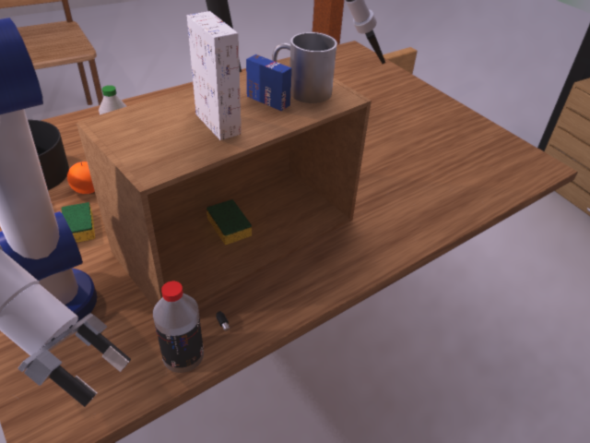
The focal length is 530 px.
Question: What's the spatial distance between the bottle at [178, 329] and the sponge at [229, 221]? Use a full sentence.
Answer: The Euclidean distance from the bottle at [178, 329] to the sponge at [229, 221] measures 0.342 meters.

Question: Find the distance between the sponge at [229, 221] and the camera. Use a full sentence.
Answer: The range from the camera to the sponge at [229, 221] is 1.112 meters.

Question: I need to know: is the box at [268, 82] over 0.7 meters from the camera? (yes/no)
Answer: yes

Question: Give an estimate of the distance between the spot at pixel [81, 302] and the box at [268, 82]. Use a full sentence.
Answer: The distance of the spot at pixel [81, 302] from the box at [268, 82] is about 0.510 meters.

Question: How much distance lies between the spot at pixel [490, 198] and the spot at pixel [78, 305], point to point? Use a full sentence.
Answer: The distance separating the spot at pixel [490, 198] and the spot at pixel [78, 305] is roughly 0.946 meters.

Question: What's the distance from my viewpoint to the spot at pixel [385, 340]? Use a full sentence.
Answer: The spot at pixel [385, 340] is at a depth of 1.876 meters.

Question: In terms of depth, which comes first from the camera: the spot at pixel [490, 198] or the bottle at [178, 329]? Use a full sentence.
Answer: The nearer to the camera, of the spot at pixel [490, 198] and the bottle at [178, 329], is the bottle at [178, 329].

